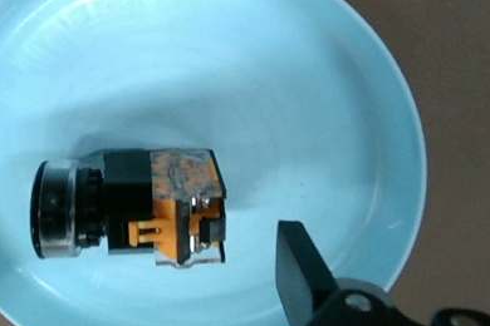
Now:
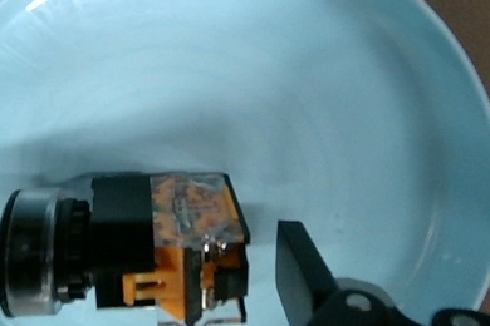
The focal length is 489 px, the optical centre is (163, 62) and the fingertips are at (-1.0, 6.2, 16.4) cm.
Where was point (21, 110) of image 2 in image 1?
[48, 98]
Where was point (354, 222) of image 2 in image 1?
[314, 190]
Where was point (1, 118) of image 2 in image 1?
[32, 104]
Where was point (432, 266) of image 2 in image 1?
[374, 228]
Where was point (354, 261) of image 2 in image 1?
[315, 221]
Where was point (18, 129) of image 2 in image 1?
[45, 113]
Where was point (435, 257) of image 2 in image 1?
[376, 221]
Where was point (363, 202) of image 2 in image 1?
[321, 172]
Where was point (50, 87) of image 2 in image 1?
[71, 79]
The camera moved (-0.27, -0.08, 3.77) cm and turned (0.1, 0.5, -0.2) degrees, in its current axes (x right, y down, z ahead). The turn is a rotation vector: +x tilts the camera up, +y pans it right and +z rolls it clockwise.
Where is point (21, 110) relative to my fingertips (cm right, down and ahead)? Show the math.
Match in image 1: (48, 98)
Lens distortion: small
Corrected for the turn = (48, 98) rotated by (-0.1, -0.5, 0.2) degrees = (43, 99)
Parallax in x = 43 − 21 = 22 px
Pixels from centre = 43 − 163 = -120 px
Depth = (focal length × move right − pixels from centre × move ahead) / parallax = (489 × (-0.27) − (-120) × 3.77) / 22 = (-132.03 − (-452.4)) / 22 = 320.37 / 22 = 14.6 cm
Right of the camera = (x − centre x) × depth / focal length = (21 − 163) × 14.6 / 489 = -4.2 cm
Down from the camera = (y − centre y) × depth / focal length = (110 − 62) × 14.6 / 489 = 1.4 cm
From the fingertips = (right, down, depth) − fingertips = (-4.2, 1.4, 14.6) − (-1.0, 6.2, 16.4) = (-3.2, -4.8, -1.8) cm
Would the fingertips close on that exact spot? no
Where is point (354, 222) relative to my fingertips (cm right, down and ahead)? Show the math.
Match in image 1: (314, 190)
Lens distortion: small
Corrected for the turn = (314, 190) rotated by (-0.1, -0.5, 0.2) degrees = (309, 191)
Parallax in x = 309 − 354 = -45 px
Pixels from centre = 309 − 163 = 146 px
Depth = (focal length × move right − pixels from centre × move ahead) / parallax = (489 × (-0.27) − 146 × 3.77) / (-45) = (-132.03 − 550.42) / (-45) = -682.45 / (-45) = 15.2 cm
Right of the camera = (x − centre x) × depth / focal length = (354 − 163) × 15.2 / 489 = 5.9 cm
Down from the camera = (y − centre y) × depth / focal length = (222 − 62) × 15.2 / 489 = 5.0 cm
From the fingertips = (right, down, depth) − fingertips = (5.9, 5.0, 15.2) − (-1.0, 6.2, 16.4) = (6.9, -1.2, -1.2) cm
Would the fingertips close on that exact spot? no
